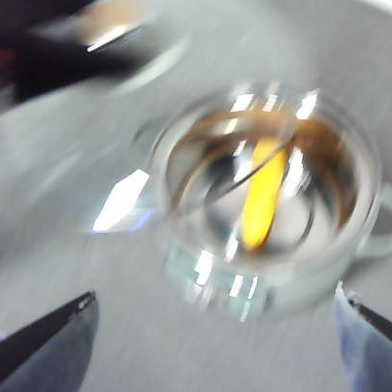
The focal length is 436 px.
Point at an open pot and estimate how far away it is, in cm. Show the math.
Location: (274, 207)
Edge pixels: (167, 257), (359, 126)
Apparent size = sqrt((359 - 167)^2 + (257 - 126)^2) = 232 px
True size ≈ 24.3 cm
Depth = focal length * true size / apparent size = 436 * 24.3 / 232 = 45.7 cm
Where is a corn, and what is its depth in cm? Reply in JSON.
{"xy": [261, 192], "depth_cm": 49.1}
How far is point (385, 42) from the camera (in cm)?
70.0
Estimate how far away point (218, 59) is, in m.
0.703
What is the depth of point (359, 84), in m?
0.663
